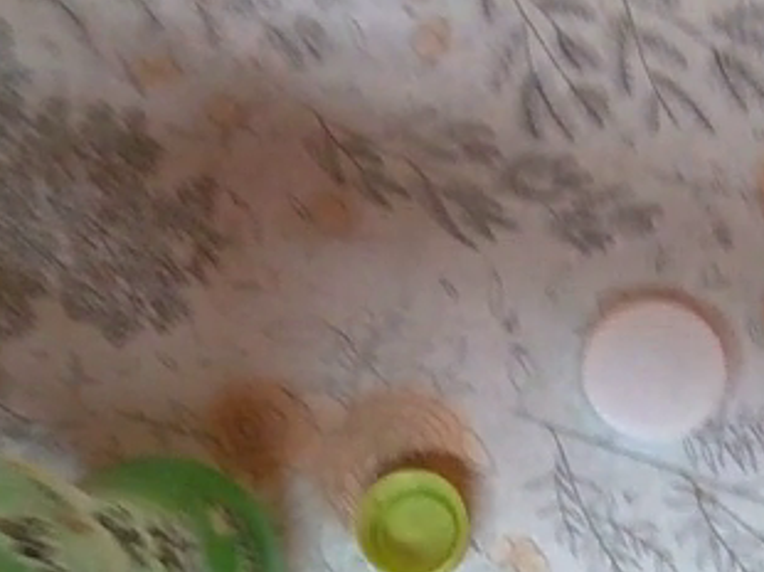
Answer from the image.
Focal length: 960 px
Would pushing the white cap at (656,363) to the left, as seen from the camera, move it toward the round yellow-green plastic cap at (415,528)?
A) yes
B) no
A)
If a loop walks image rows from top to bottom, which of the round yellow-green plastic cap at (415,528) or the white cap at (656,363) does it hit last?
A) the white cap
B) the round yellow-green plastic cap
B)
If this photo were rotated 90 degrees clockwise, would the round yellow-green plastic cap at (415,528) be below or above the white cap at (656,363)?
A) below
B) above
B)
